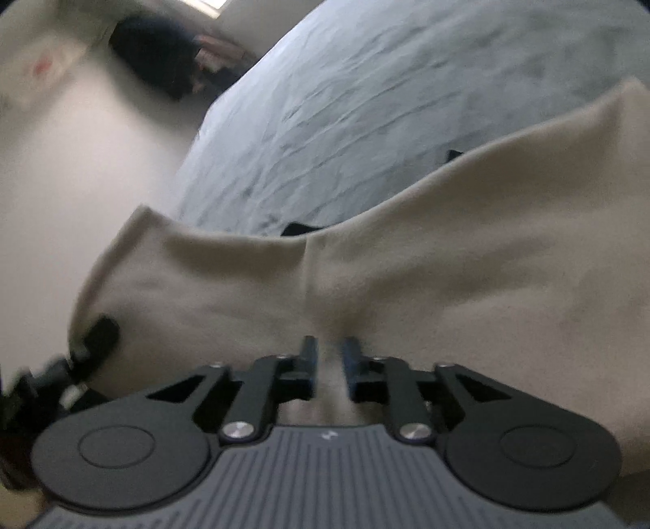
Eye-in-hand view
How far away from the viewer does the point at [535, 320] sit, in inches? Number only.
3.9
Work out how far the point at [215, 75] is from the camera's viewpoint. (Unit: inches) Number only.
81.1
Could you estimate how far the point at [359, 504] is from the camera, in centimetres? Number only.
3.7
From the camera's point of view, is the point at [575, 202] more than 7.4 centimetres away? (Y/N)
Y
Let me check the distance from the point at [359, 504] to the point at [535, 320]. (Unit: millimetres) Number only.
99
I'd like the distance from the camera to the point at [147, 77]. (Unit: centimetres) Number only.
179.0
